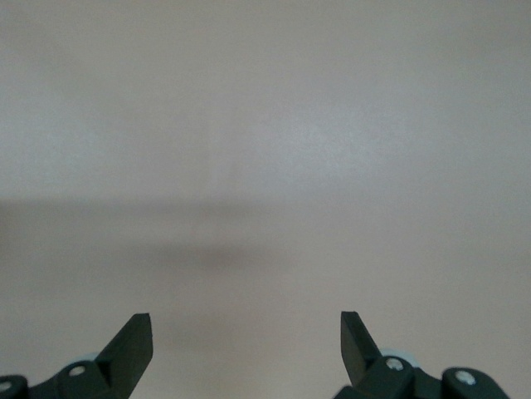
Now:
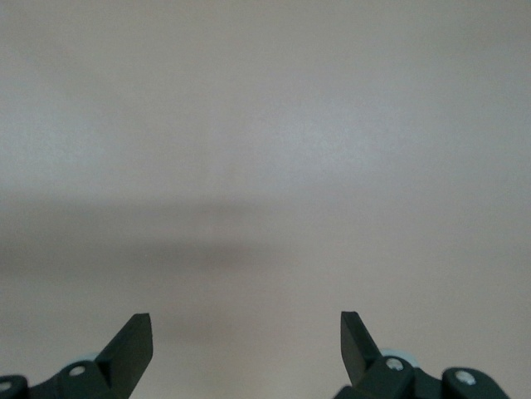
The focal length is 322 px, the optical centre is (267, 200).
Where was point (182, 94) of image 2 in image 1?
[184, 96]
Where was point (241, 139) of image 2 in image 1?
[243, 142]
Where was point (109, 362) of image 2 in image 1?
on the gripper
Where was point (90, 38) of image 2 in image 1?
[90, 38]
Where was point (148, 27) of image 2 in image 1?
[149, 28]
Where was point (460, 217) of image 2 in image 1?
[467, 223]
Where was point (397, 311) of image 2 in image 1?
[401, 319]
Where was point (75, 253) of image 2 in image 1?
[73, 258]
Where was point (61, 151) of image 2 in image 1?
[59, 153]
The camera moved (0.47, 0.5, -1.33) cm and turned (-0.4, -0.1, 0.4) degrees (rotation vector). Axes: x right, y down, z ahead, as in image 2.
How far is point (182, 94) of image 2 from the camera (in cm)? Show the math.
Match in image 1: (184, 96)
Lens distortion: small
Without the rotation = (184, 96) rotated by (0.4, 0.1, -0.4) degrees = (184, 94)
Parallax in x = 184 - 182 = 2 px, too small to triangulate
Estimated depth ~ 56.1 cm
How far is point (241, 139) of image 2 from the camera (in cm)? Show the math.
Match in image 1: (243, 142)
Lens distortion: small
Without the rotation = (243, 142) rotated by (0.4, 0.1, -0.4) degrees = (243, 140)
Parallax in x = 243 - 241 = 2 px, too small to triangulate
Estimated depth ~ 56.8 cm
